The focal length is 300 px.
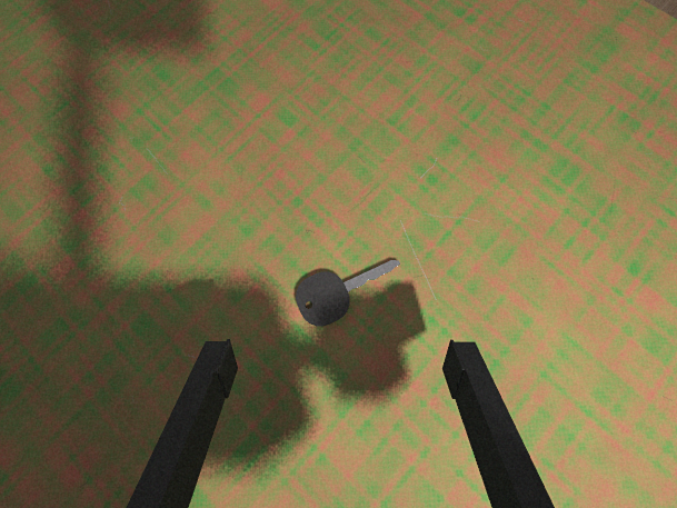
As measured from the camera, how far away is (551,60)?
0.19 meters

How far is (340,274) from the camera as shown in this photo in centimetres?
16.8

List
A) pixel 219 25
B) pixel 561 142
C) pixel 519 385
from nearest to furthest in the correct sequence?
pixel 519 385 → pixel 561 142 → pixel 219 25

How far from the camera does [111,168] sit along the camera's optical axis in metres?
0.19

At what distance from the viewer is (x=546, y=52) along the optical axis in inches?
7.66

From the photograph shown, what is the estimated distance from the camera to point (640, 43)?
194 millimetres

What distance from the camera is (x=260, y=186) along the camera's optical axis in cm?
18.0

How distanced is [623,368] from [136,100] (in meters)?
0.32

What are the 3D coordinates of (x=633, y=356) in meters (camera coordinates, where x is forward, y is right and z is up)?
(0.155, 0.150, -0.052)

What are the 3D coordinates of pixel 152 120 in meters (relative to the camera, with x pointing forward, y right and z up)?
(0.192, -0.120, 0.086)

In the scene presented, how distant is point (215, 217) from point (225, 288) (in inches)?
1.69

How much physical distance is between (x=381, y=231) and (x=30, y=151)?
22.8 cm

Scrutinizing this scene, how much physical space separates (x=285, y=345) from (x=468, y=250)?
0.11 m

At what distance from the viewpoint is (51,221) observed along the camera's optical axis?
0.18 m

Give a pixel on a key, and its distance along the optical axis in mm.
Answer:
(332, 294), 163 mm

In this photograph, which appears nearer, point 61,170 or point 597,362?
point 597,362

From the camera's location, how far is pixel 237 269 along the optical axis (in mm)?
170

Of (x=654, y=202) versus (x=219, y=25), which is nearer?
(x=654, y=202)
